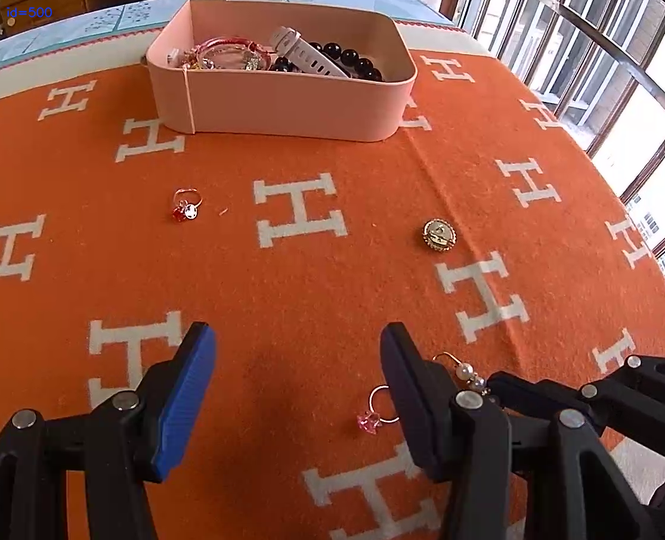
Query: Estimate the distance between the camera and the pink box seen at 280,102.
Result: 197 mm
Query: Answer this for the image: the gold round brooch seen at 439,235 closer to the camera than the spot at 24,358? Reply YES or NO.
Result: NO
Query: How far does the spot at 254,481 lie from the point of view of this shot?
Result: 125 mm
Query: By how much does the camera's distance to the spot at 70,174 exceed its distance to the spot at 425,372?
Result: 85 mm
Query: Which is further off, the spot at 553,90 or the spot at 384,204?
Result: the spot at 553,90
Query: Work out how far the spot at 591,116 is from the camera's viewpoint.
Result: 1520 mm
